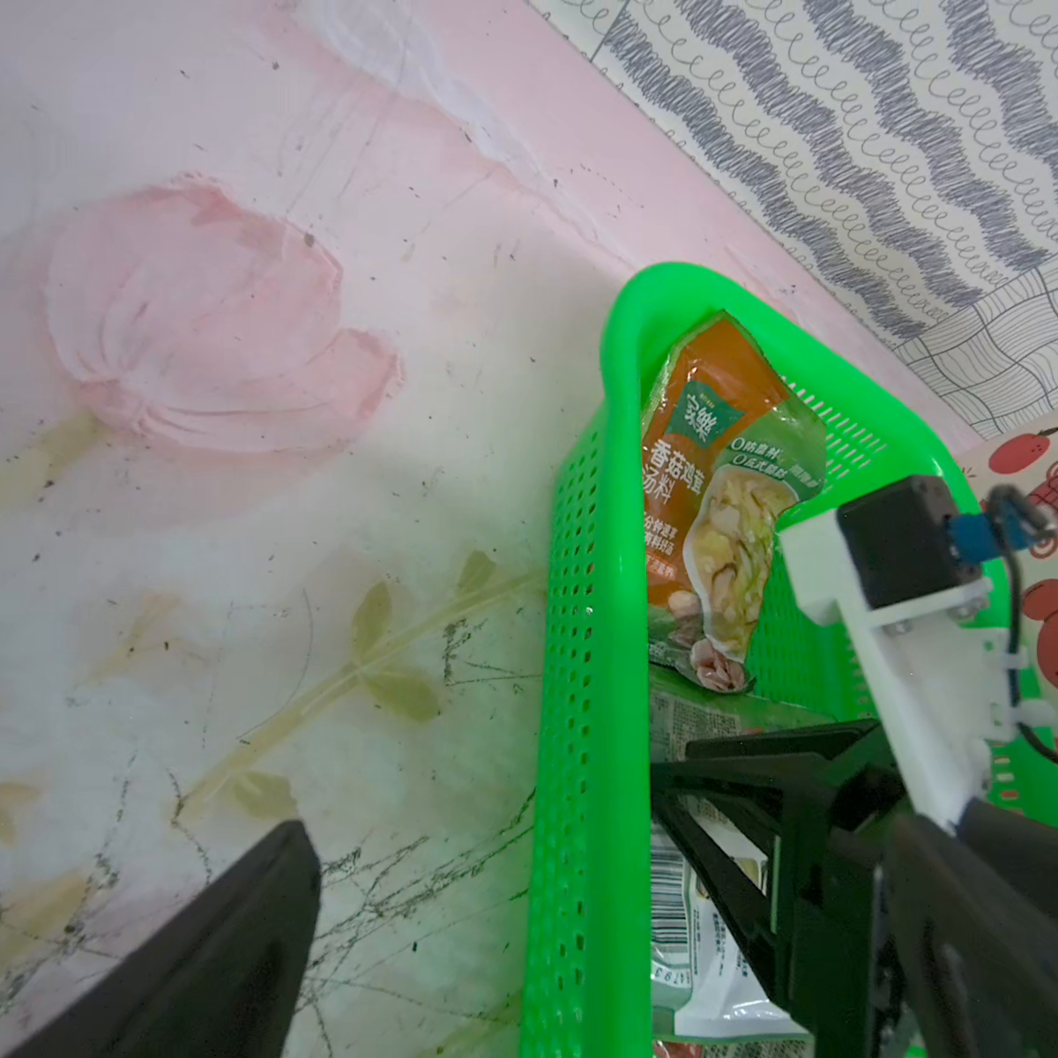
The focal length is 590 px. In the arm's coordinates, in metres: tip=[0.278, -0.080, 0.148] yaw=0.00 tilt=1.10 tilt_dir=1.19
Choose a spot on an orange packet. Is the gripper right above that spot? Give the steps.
Orange packet: pixel (721, 513)
Spot straight below the gripper: (365, 859)
Error right in the picture ≈ 0.134 m
Error up in the picture ≈ 0.140 m
Picture right, in the arm's axes = (cos(yaw), sin(yaw)) = (cos(0.00), sin(0.00)) = (1.000, 0.000)
Picture up, in the arm's axes = (-sin(yaw), cos(yaw)) = (0.000, 1.000)
Move = error right * picture right + error up * picture up = 0.134 * (1.000, 0.000) + 0.140 * (0.000, 1.000) = (0.134, 0.140) m
Target = tip + move = (0.278, -0.080) + (0.134, 0.140) = (0.412, 0.060) m
Distance to move = sqrt(0.134^2 + 0.140^2) = 0.194 m
Lined up (within 0.02 m)? 0.194 >= 0.02, so no
